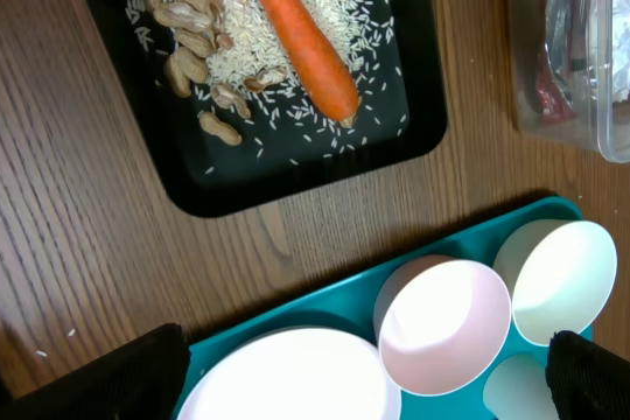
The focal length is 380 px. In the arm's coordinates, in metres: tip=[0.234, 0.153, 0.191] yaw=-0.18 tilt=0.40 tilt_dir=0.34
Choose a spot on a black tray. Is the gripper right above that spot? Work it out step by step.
Black tray: pixel (252, 179)
Going straight down, the gripper lands at: (279, 199)
Error right in the image ≈ -0.014 m
Error up in the image ≈ 0.010 m
Image right, in the arm's axes = (cos(yaw), sin(yaw)) = (cos(-0.18), sin(-0.18)) = (0.984, -0.179)
Image up, in the arm's axes = (-sin(yaw), cos(yaw)) = (0.179, 0.984)
Move = error right × image right + error up × image up = -0.014 × (0.984, -0.179) + 0.010 × (0.179, 0.984) = (-0.012, 0.012) m
Goal = tip + move = (0.234, 0.153) + (-0.012, 0.012) = (0.222, 0.165) m
Length of the move = √((-0.012)² + 0.012²) = 0.017 m
Lined up (within 0.02 m)? 0.017 < 0.02, so yes
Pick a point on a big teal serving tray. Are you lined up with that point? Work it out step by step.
Big teal serving tray: pixel (337, 307)
Going straight down, the gripper lands at: (279, 199)
Error right in the image ≈ 0.046 m
Error up in the image ≈ -0.100 m
Image right, in the arm's axes = (cos(yaw), sin(yaw)) = (cos(-0.18), sin(-0.18)) = (0.984, -0.179)
Image up, in the arm's axes = (-sin(yaw), cos(yaw)) = (0.179, 0.984)
Move = error right × image right + error up × image up = 0.046 × (0.984, -0.179) + (-0.100) × (0.179, 0.984) = (0.027, -0.107) m
Goal = tip + move = (0.234, 0.153) + (0.027, -0.107) = (0.261, 0.046) m
Length of the move = √(0.027² + (-0.107)²) = 0.110 m
Lined up (within 0.02 m)? 0.110 ≥ 0.02, so no
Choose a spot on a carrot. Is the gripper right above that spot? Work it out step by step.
Carrot: pixel (327, 79)
Going straight down, the gripper lands at: (279, 199)
Error right in the image ≈ 0.032 m
Error up in the image ≈ 0.075 m
Image right, in the arm's axes = (cos(yaw), sin(yaw)) = (cos(-0.18), sin(-0.18)) = (0.984, -0.179)
Image up, in the arm's axes = (-sin(yaw), cos(yaw)) = (0.179, 0.984)
Move = error right × image right + error up × image up = 0.032 × (0.984, -0.179) + 0.075 × (0.179, 0.984) = (0.045, 0.068) m
Goal = tip + move = (0.234, 0.153) + (0.045, 0.068) = (0.279, 0.221) m
Length of the move = √(0.045² + 0.068²) = 0.082 m
Lined up (within 0.02 m)? 0.082 ≥ 0.02, so no
